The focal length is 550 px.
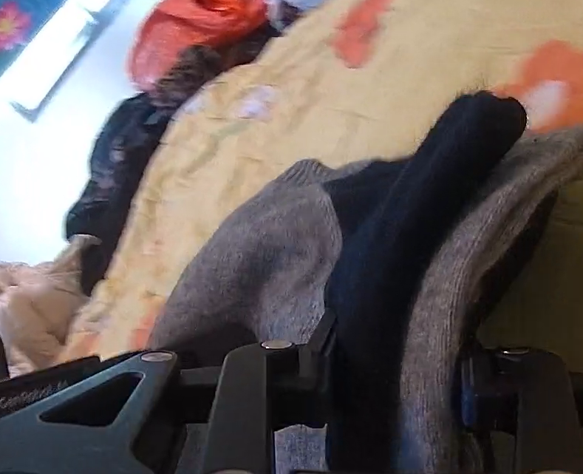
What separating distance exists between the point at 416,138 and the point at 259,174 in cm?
21.7

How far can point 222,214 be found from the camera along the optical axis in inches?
21.46

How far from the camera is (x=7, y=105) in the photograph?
2.05m

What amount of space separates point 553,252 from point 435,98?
18.1cm

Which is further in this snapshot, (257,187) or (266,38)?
(266,38)

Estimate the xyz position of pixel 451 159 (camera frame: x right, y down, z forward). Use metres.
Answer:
(0.037, -0.018, 0.122)

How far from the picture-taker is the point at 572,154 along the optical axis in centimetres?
12.4

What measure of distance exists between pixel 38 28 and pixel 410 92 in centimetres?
224.7

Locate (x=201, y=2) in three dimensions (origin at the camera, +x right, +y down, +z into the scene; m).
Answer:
(-0.201, -0.475, 1.058)

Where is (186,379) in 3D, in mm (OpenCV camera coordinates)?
(-18, 24, 91)

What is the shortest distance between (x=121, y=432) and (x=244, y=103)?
655 millimetres

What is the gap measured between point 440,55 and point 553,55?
118 mm

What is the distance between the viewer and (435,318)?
109 mm

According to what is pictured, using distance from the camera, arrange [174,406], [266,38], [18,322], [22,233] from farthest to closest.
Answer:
[22,233] > [266,38] > [18,322] > [174,406]

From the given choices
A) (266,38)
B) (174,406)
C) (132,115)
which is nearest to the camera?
(174,406)

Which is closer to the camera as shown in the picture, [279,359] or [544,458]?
[544,458]

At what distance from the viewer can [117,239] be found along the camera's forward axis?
884mm

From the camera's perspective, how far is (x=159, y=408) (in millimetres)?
79

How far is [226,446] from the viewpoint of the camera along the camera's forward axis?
0.07m

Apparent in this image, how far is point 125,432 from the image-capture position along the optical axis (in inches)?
2.79

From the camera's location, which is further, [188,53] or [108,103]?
[108,103]

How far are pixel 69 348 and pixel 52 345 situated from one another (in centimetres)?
9.2

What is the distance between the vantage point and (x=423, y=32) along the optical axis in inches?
16.49
